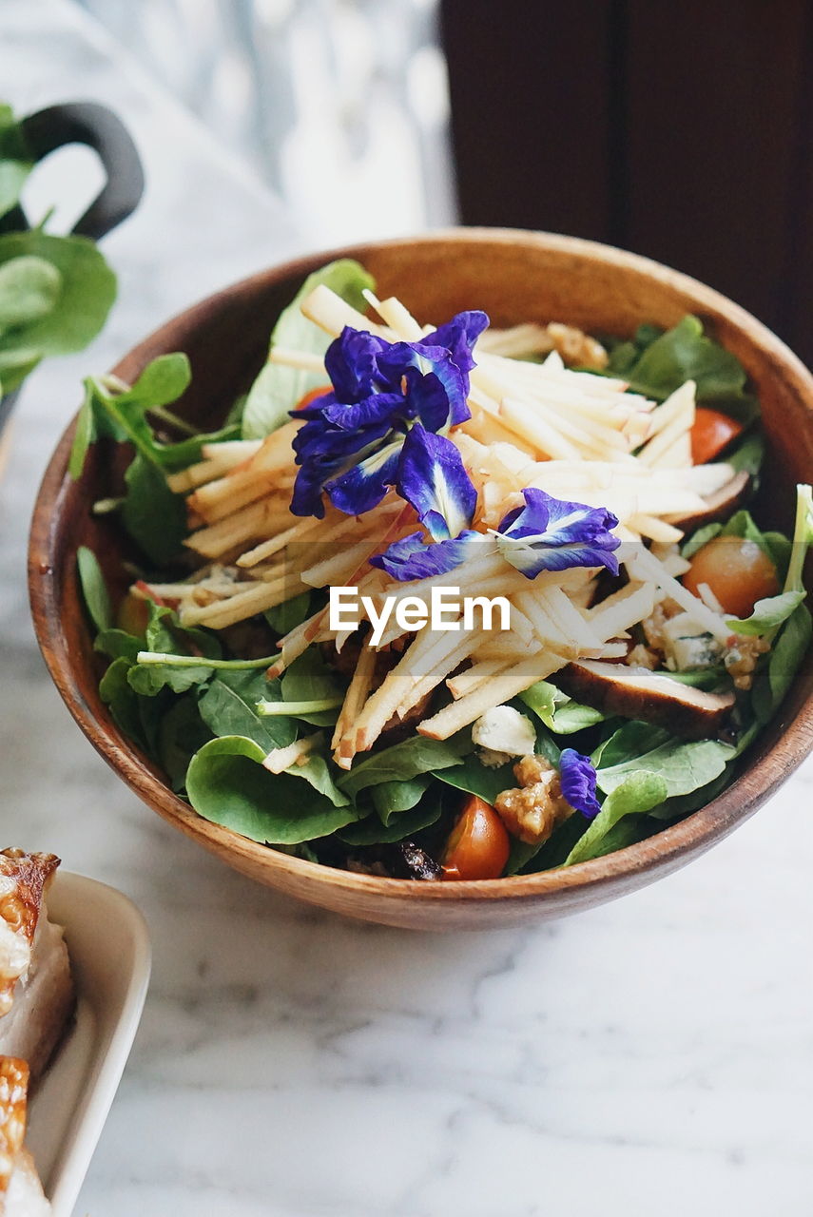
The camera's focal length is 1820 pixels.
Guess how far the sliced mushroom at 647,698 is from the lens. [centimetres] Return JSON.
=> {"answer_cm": 51.1}
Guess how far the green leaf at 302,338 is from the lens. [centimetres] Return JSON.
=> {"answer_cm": 59.3}
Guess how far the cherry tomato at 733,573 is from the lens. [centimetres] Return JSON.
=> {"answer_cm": 53.9}
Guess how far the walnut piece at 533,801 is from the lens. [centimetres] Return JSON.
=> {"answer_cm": 49.1}
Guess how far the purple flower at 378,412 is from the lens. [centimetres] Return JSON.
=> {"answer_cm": 50.6}
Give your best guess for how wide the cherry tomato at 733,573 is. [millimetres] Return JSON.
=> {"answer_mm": 21}
